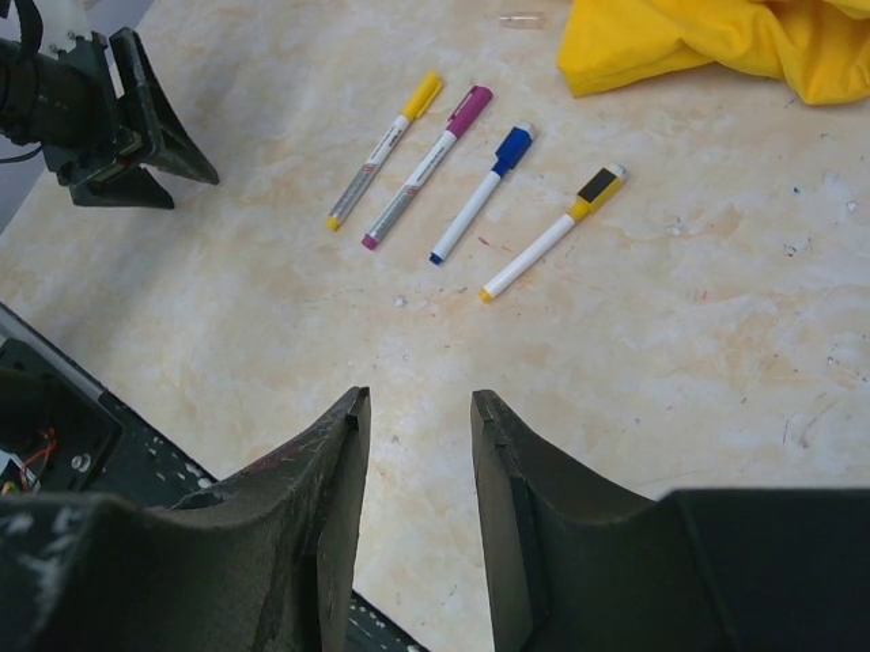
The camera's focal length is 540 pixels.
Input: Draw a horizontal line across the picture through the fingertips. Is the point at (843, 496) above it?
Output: No.
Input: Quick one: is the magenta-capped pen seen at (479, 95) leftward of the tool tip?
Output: no
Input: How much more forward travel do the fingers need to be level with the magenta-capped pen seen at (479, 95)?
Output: For the fingertips to be even with the magenta-capped pen seen at (479, 95), the arm must advance 284 millimeters.
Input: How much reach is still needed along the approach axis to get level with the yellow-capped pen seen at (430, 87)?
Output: Counting only the direction the gripper points, the yellow-capped pen seen at (430, 87) is ahead of the jaw tips by 311 millimeters.
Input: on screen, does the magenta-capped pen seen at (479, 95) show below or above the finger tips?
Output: In the picture, the magenta-capped pen seen at (479, 95) is above the finger tips.
